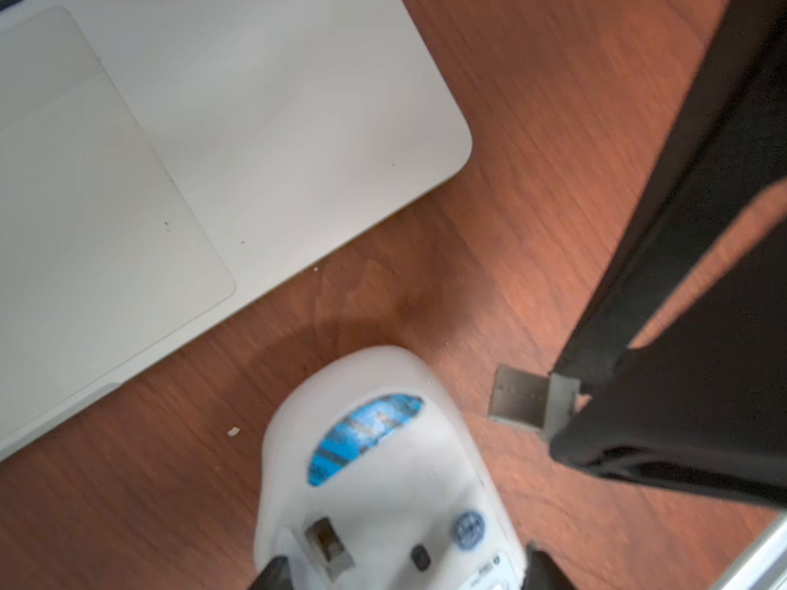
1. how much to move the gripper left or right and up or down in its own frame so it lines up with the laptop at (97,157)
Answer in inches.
The in-plane displacement from the gripper axis to the laptop at (97,157) amounts to 3.5 in to the left and 3.0 in up.
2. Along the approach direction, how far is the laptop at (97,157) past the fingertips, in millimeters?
63 mm or so.
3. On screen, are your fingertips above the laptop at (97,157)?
No.
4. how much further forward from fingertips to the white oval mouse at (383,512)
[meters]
I'd say 0.012 m.
